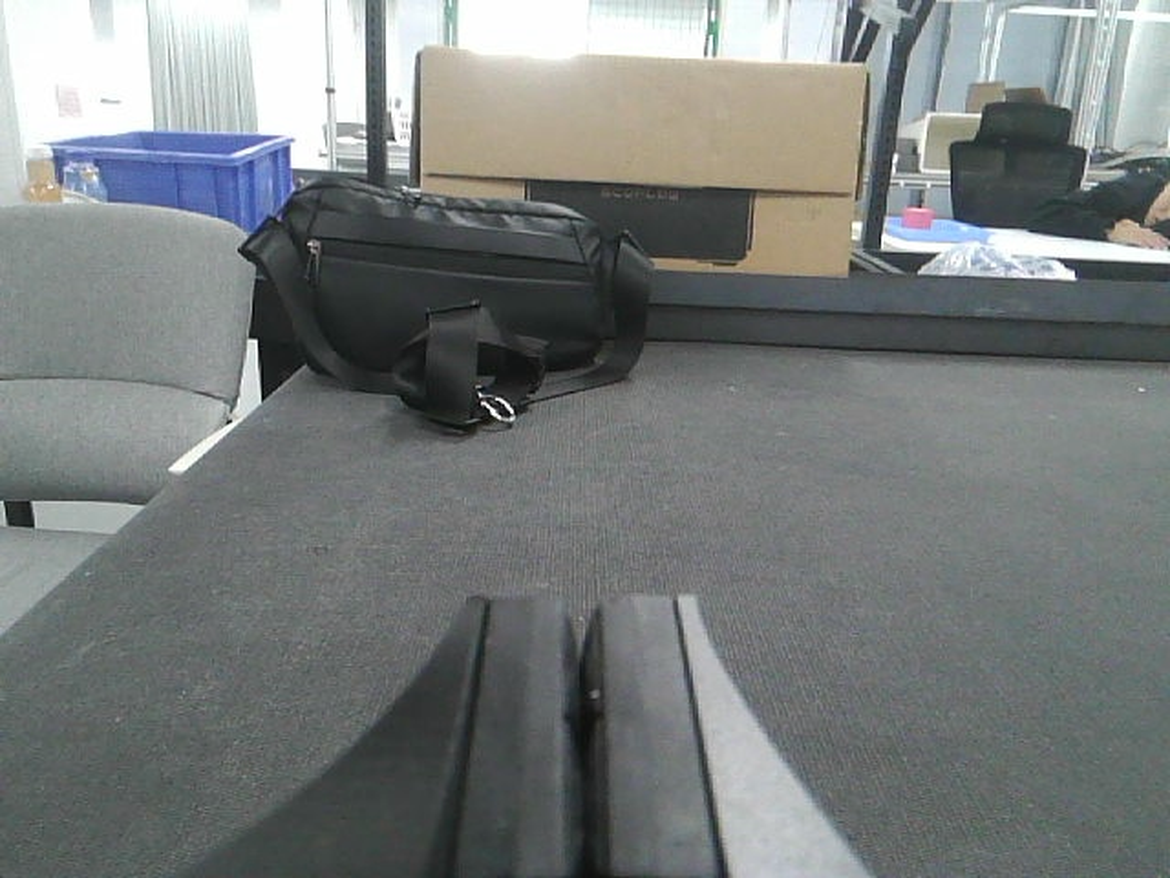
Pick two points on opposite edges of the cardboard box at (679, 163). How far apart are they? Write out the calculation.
Actual size: about 43.8 cm
Opposite edges: (418, 153), (858, 171)
Size in pixels = sqrt((858 - 418)^2 + (171 - 153)^2) = 440 px
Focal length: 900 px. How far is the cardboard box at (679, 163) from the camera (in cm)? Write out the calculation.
Depth = focal length * actual size / size in pixels = 900 * 43.8 / 440 = 89.6 cm
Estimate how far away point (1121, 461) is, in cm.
64.8
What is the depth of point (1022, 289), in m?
0.904
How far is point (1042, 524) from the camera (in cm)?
54.2
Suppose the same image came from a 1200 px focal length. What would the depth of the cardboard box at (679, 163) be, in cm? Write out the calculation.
Depth = focal length * actual size / size in pixels = 1200 * 43.8 / 440 = 119.5 cm
